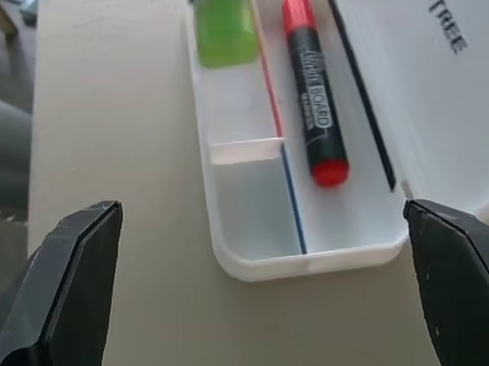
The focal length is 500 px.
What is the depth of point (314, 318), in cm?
20.9
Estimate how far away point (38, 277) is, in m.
0.087
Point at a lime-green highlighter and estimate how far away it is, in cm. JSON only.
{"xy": [226, 33], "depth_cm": 20.8}
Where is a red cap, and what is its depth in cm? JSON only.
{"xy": [299, 14], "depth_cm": 27.9}
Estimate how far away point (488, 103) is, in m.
0.187
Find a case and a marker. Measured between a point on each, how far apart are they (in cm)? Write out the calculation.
Case: pixel (465, 102), depth ~ 19.8 cm
Marker: pixel (329, 166), depth ~ 22.8 cm
Difference across the image ~ 5.5 cm
Depth difference = 22.8 - 19.8 = 3.0 cm
Straight-line distance = sqrt(difference across the image**2 + depth difference**2) = sqrt(5.5**2 + 3.0**2) = 6.3 cm
